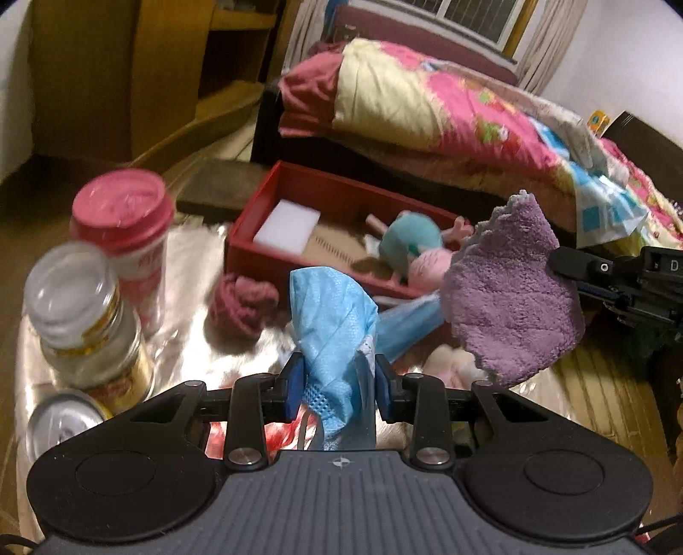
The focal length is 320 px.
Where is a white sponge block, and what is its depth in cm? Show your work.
Location: (285, 230)
Edge pixels: (266, 219), (311, 235)
Size in the image = √((311 − 266)² + (235 − 219)²) = 48 px
True size ≈ 6.0 cm
Distance = focal length × true size / size in the image = 320 × 6.0 / 48 = 40.0 cm
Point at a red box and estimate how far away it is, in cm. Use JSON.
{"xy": [345, 201], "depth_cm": 43.0}
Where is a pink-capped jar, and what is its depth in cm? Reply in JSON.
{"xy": [124, 211], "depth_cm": 16.7}
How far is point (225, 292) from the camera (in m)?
0.27
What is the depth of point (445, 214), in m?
0.43
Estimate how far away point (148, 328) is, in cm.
24.6
